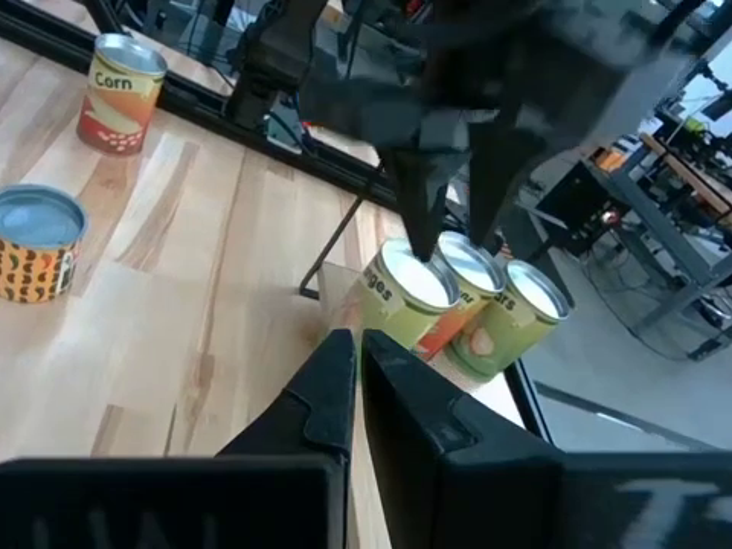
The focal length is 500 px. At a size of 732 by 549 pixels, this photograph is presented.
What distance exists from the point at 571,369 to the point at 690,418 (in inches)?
31.98

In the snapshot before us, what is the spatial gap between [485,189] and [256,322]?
0.241 m

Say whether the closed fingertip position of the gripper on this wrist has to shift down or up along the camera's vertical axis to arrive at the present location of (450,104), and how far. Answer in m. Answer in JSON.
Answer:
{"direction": "up", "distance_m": 0.098}

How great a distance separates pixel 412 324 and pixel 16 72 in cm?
50.5

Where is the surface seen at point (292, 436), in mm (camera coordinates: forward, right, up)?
(62, -9, -20)

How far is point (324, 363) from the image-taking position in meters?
0.086

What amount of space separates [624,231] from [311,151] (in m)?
3.623

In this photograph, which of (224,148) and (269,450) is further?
(224,148)

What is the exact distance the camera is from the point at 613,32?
0.197 metres

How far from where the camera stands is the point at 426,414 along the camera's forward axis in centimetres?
6.9

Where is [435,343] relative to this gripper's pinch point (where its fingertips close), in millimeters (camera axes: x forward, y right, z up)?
(325, 59, -41)

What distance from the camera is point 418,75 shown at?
0.250 meters

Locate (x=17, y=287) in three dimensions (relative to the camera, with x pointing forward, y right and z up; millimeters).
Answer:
(320, -242, -9)

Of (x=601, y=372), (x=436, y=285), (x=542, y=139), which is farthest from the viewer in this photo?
(x=601, y=372)

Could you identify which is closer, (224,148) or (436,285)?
(436,285)

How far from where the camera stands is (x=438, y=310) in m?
0.360

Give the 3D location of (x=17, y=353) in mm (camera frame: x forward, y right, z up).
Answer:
(305, -230, -52)

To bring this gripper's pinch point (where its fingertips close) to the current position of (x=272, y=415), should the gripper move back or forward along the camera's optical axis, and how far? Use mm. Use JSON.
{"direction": "back", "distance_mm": 42}

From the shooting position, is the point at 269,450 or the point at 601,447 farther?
the point at 601,447

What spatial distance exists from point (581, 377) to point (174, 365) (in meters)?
2.464

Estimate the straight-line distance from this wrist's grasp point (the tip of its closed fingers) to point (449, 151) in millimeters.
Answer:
153

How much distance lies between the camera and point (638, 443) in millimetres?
2321

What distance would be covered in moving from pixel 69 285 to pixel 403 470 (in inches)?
14.51

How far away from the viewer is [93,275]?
379mm

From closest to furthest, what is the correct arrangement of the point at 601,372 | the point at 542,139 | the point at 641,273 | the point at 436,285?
the point at 542,139, the point at 436,285, the point at 601,372, the point at 641,273

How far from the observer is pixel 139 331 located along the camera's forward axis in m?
0.367

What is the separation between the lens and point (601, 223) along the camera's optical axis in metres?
3.639
